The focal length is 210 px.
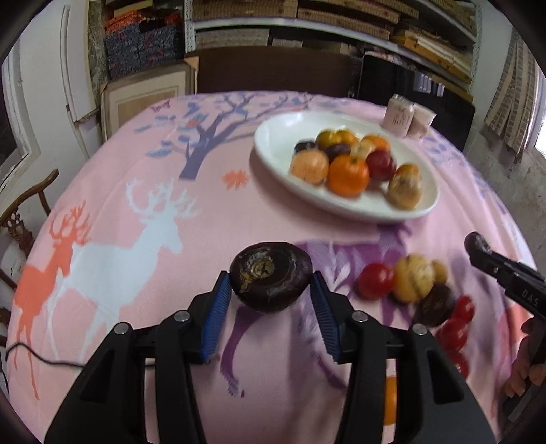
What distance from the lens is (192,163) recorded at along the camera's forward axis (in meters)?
0.259

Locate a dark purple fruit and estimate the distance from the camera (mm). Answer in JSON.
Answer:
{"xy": [270, 268], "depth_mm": 115}

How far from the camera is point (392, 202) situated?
21.6cm

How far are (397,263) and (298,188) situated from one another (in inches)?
4.31

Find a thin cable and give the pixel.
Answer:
(36, 355)

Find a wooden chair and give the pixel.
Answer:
(17, 220)

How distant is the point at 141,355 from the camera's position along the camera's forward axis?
0.060m

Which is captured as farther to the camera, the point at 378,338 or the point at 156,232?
the point at 156,232

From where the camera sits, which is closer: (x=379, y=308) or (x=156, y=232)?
(x=379, y=308)

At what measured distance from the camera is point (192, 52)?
772 millimetres

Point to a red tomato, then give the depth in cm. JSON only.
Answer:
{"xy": [375, 280], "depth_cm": 13.8}

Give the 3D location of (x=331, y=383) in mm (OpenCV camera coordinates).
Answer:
(42, 107, 108)

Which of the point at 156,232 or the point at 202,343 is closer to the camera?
the point at 202,343

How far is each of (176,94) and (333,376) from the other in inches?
48.65

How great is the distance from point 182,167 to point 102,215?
0.398 feet

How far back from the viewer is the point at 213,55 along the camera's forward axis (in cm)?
79.7

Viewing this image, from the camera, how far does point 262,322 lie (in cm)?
13.8

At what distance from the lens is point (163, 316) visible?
0.131 m

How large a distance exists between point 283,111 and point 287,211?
0.981ft

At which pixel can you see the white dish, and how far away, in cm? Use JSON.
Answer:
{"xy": [280, 137], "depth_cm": 27.7}

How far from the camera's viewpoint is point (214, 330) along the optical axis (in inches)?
3.17

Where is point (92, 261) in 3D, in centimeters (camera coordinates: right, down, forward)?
(-17.1, 3.5, 14.6)
